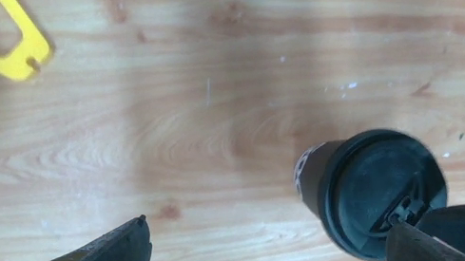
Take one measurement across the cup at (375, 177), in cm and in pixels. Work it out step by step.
Actual size: about 8.3 cm
Edges: (323, 225), (417, 140)
Apparent size = sqrt((417 - 323)^2 + (225 - 140)^2) = 127 px
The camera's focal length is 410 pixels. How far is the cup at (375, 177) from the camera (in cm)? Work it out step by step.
Distance from the camera = focal length * actual size / apparent size = 410 * 8.3 / 127 = 26.8 cm
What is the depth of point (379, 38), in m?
0.379
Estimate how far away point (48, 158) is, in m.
0.312
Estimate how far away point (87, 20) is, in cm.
30.8
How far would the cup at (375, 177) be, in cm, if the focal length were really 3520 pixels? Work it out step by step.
Distance from the camera = focal length * actual size / apparent size = 3520 * 8.3 / 127 = 230.0 cm
